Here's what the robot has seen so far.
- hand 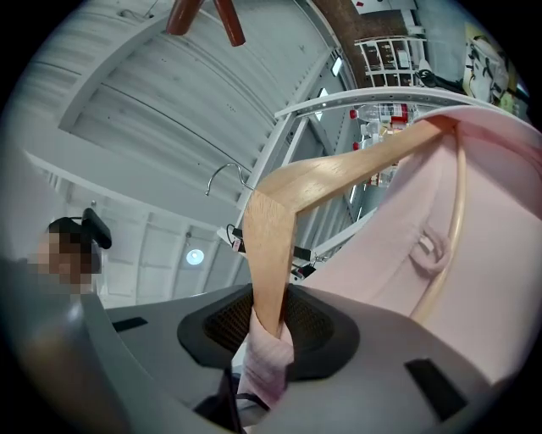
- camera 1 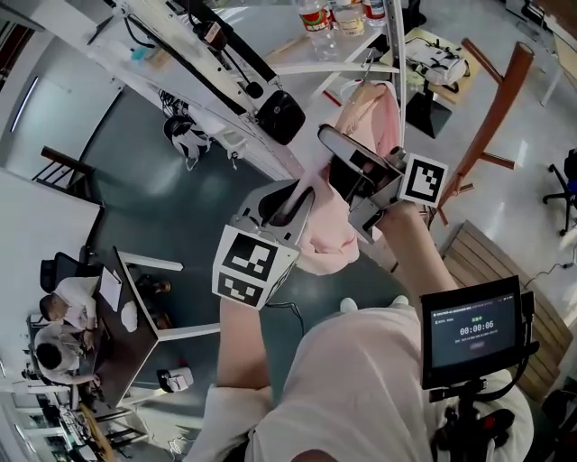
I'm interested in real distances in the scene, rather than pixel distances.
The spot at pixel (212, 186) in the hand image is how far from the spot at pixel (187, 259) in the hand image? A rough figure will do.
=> Approx. 3.2m
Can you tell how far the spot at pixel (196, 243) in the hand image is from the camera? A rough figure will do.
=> Approx. 3.5m
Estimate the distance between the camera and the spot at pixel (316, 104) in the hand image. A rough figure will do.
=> Approx. 0.4m
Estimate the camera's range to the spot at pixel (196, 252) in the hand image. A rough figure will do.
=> Approx. 3.5m
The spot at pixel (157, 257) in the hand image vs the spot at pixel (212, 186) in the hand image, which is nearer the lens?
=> The spot at pixel (212, 186) in the hand image
